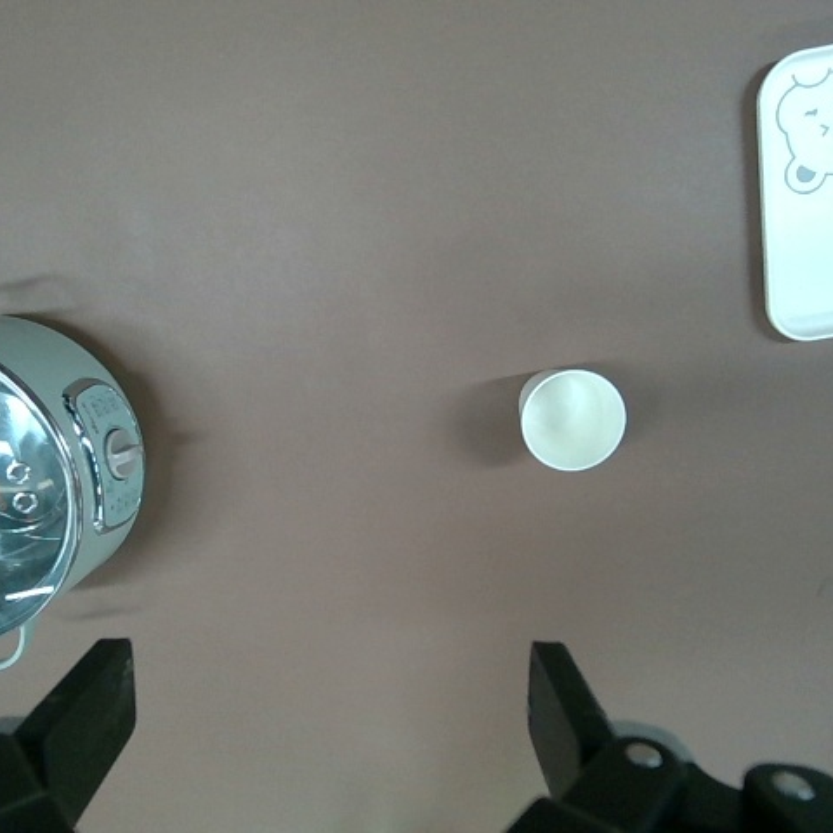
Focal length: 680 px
Q1. Teleop here, how wide is the cup at pixel (570, 408) so I can set the jaws (millimeters)? Roughly is fine.
A1. ~76 mm.

